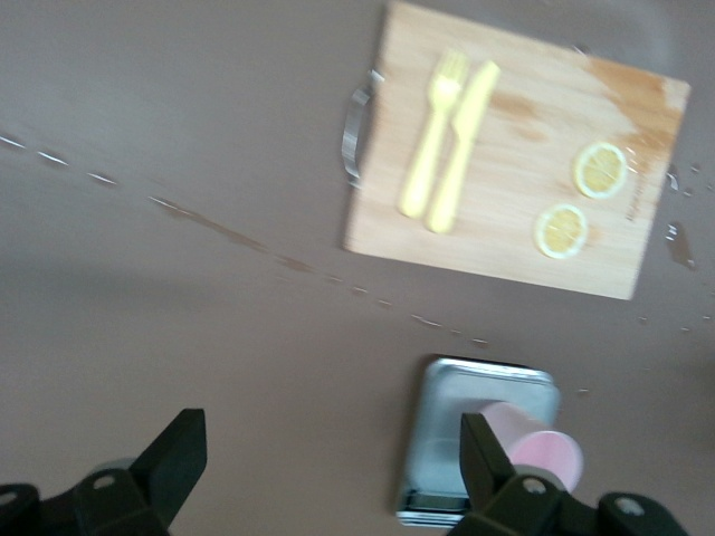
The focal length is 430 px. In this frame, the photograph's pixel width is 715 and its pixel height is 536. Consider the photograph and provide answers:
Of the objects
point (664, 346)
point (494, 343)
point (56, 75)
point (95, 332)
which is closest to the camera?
point (56, 75)

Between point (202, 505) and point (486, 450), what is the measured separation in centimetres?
45.5

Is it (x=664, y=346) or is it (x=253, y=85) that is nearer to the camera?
(x=253, y=85)

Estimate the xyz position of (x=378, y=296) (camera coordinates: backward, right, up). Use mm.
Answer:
(-461, 18, -25)

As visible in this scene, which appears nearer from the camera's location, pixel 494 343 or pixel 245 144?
pixel 245 144

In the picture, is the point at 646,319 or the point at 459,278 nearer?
the point at 459,278

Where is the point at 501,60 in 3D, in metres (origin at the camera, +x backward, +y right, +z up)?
(-0.426, 0.139, 0.210)

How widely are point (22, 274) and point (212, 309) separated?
17.6cm

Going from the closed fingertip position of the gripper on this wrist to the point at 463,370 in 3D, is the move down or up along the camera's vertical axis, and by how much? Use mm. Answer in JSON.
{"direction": "down", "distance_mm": 41}

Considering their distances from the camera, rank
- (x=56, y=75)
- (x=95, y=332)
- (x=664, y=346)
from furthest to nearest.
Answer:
(x=664, y=346)
(x=95, y=332)
(x=56, y=75)

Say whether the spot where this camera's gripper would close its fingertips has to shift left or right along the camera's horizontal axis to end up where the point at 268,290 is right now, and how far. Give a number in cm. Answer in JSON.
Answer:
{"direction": "left", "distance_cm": 8.4}

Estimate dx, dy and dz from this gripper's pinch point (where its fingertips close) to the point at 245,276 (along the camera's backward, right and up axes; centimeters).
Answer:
(-27.2, -10.6, 5.9)

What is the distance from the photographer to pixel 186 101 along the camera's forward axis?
399 mm

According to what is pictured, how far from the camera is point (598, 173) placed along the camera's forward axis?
0.463 metres

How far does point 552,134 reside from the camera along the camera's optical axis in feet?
1.467

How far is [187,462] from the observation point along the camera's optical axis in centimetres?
13.5

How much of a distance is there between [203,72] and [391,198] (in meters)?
0.210

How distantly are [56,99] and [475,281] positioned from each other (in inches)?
17.30

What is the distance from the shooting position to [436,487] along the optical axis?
0.473 meters

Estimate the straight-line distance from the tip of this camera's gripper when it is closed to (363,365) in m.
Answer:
0.310

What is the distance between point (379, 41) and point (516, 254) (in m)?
0.256

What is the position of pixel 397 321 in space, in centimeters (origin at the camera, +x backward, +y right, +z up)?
(-46.9, 3.9, -5.2)

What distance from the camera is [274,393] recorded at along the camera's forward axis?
1.516 ft

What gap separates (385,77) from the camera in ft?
1.352

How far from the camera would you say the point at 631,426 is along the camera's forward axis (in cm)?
53.9

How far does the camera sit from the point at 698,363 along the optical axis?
1.766 ft

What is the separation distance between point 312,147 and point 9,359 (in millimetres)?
357
